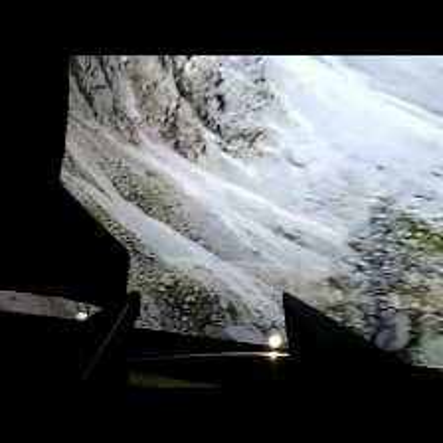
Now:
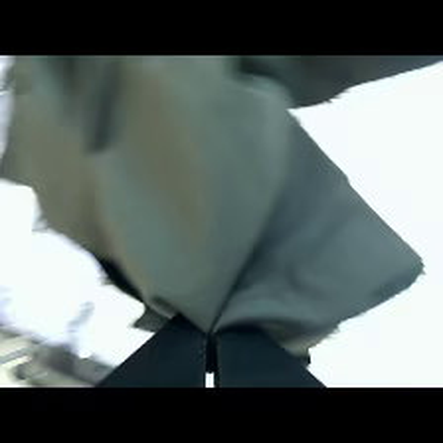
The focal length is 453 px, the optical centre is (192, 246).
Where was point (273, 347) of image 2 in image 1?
on the gripper
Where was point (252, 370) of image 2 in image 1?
on the gripper
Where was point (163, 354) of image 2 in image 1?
on the gripper
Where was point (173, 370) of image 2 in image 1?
on the gripper
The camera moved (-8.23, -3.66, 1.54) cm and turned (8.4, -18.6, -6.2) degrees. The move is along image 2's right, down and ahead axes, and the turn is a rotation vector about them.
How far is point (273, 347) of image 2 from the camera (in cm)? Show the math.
In image 1: it moves with the camera, so can't triangulate
Depth ≈ 11.8 cm
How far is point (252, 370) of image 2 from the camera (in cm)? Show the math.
In image 1: it moves with the camera, so can't triangulate
Depth ≈ 10.7 cm
